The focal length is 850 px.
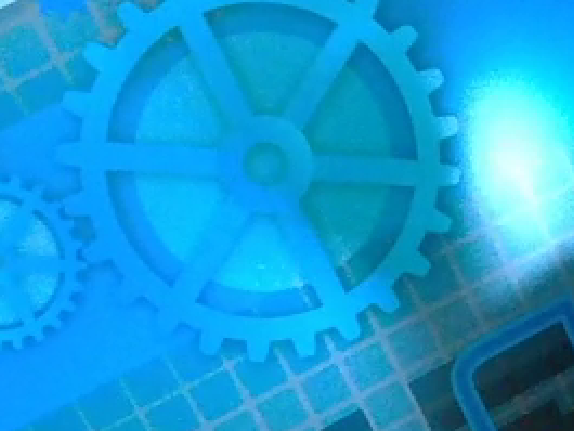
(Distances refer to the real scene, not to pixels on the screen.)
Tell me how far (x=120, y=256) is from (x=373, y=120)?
0.210 m

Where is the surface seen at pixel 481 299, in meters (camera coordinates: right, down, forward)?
(0.151, 0.065, 0.642)

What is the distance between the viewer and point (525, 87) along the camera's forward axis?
25.13 inches

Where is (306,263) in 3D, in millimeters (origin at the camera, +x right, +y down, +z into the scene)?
(15, 36, 633)

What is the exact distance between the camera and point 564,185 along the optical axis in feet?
2.108

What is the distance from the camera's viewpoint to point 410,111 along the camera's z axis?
0.634 meters

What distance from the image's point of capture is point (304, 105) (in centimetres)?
62.9

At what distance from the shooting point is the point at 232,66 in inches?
24.60

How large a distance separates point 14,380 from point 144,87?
0.758 ft

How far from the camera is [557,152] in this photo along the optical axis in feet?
2.104

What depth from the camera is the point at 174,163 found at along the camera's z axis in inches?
24.58

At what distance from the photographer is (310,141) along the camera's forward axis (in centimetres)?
63.0

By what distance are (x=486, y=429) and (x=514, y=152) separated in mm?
217

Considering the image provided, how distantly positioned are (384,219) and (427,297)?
0.069m

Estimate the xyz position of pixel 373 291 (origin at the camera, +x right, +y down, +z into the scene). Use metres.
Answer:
(0.066, 0.058, 0.637)

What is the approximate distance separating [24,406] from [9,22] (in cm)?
26.9

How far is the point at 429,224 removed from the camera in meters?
0.638

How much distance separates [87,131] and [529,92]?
324mm
